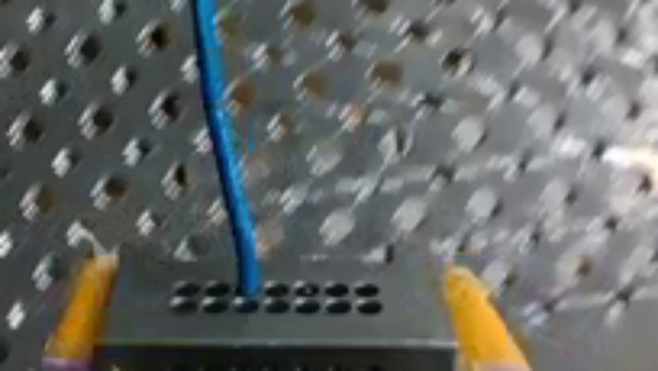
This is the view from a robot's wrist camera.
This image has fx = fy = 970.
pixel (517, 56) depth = 26 centimeters
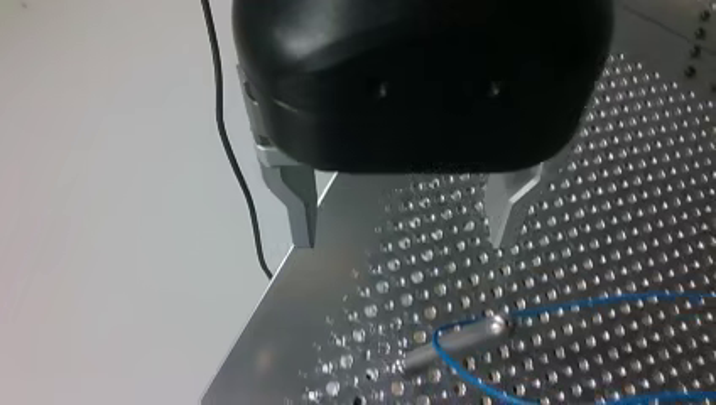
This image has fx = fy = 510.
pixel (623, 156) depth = 47 centimeters
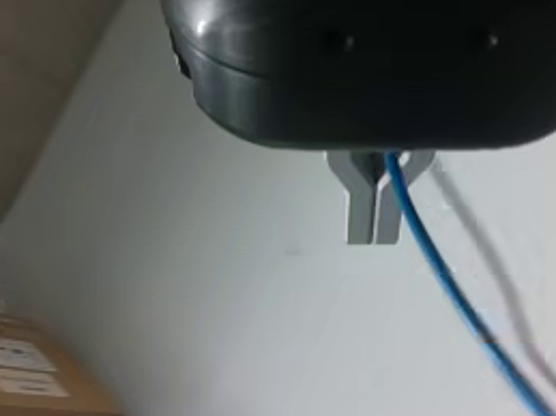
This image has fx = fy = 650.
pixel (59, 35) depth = 221 centimeters
